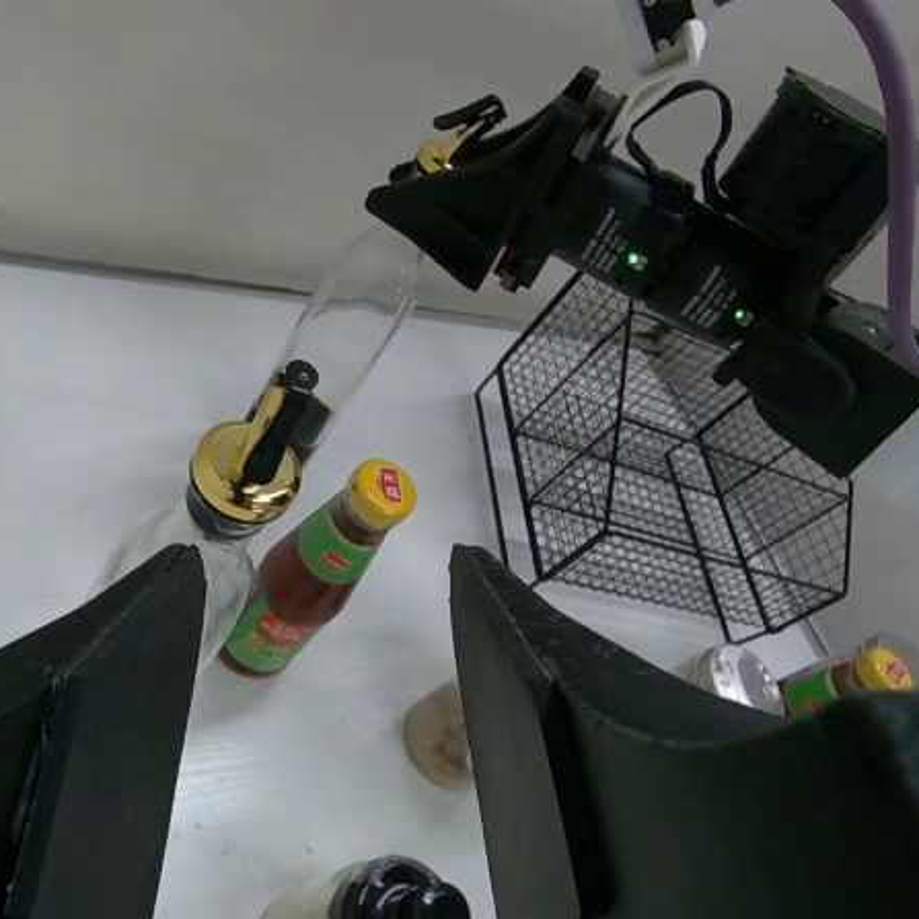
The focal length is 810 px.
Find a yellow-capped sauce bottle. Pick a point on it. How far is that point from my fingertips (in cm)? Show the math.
Where the fingertips would meet: at (325, 559), depth ≈ 14.9 cm
Yellow-capped sauce bottle: at (317, 564), depth ≈ 41.0 cm
Ahead = object depth - fingertip depth = 41.0 - 14.9 = 26.1 cm
Right of the fingertips ≈ -1.4 cm
Down from the fingertips ≈ 3.1 cm
Distance = √(ahead² + right² + down²) = √(26.1² + (-1.4)² + 3.1²) = 26.3 cm
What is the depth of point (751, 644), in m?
0.745
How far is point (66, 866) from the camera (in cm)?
7.9
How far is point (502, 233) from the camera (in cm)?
40.2
